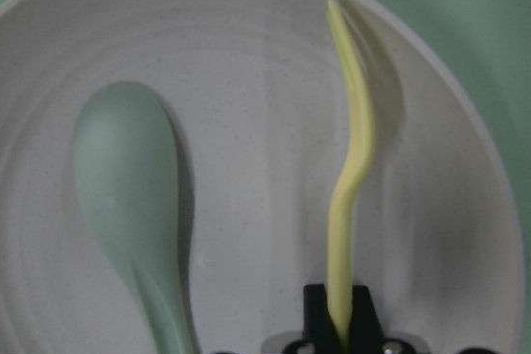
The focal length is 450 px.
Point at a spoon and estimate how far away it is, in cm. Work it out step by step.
Location: (125, 157)
Opposite edges: (94, 235), (177, 227)
Size in pixels = √((177 − 94)² + (235 − 227)²) = 83 px
Physical size ≈ 2.9 cm
Distance = focal length × physical size ÷ size in pixels = 450 × 2.9 ÷ 83 = 15.7 cm
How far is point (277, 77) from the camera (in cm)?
15.0
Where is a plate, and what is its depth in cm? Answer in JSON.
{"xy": [219, 25], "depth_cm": 14.4}
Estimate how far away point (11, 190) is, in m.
0.160
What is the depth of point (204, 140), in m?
0.155
